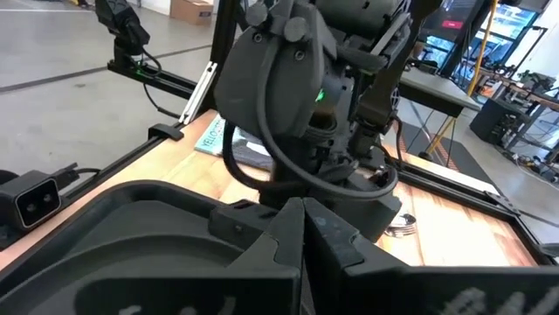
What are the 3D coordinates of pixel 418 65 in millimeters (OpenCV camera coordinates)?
(642, -424, 1268)

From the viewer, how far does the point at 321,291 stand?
0.08 metres

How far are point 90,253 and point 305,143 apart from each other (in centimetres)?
25.7

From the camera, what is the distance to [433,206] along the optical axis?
58.9 centimetres

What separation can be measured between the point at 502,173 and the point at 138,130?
3782 mm

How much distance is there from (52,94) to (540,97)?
550.9cm

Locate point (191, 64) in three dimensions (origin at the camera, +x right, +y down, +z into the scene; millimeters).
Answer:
(-965, -1070, 3181)

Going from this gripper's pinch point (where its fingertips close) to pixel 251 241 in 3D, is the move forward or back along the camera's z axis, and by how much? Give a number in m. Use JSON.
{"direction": "forward", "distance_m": 0.058}

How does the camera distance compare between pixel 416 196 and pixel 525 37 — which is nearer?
pixel 416 196

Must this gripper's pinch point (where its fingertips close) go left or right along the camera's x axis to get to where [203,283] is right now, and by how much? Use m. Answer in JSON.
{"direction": "left", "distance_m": 0.019}

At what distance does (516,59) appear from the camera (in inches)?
168.40

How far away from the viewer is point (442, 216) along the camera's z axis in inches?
22.28

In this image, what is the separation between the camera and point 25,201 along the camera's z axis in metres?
0.28

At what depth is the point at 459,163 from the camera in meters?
3.08

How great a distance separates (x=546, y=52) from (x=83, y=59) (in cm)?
596.6

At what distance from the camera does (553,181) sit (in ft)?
11.13

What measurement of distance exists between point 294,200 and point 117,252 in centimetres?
28.7

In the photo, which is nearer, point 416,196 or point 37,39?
point 416,196

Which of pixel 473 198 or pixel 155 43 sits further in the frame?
pixel 155 43

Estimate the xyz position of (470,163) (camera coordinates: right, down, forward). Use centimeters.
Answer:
(219.3, 4.7, 316.9)

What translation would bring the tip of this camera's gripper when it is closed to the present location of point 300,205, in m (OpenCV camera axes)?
(-0.003, -0.003, -0.014)

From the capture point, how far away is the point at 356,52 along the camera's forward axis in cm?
18.7

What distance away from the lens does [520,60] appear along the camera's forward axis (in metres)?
4.22

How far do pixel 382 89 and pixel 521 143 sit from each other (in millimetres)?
4554

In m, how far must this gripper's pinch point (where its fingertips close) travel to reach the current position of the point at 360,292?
0.06

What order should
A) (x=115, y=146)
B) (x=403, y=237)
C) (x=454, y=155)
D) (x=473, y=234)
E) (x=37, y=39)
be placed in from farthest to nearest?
(x=454, y=155) > (x=37, y=39) > (x=115, y=146) > (x=473, y=234) > (x=403, y=237)

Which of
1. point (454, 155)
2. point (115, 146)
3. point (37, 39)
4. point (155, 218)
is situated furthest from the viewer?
point (454, 155)
